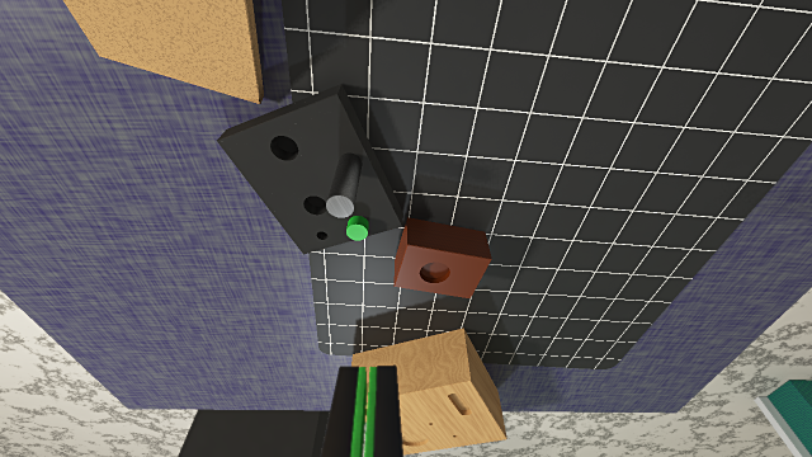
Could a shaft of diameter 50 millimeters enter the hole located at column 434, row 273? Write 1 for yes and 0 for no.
0
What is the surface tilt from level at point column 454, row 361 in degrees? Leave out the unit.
90
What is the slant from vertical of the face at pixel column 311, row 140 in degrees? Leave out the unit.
90
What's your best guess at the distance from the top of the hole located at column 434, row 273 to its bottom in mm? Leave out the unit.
6
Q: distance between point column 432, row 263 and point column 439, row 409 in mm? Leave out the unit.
187
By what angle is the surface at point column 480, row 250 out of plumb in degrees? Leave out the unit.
1
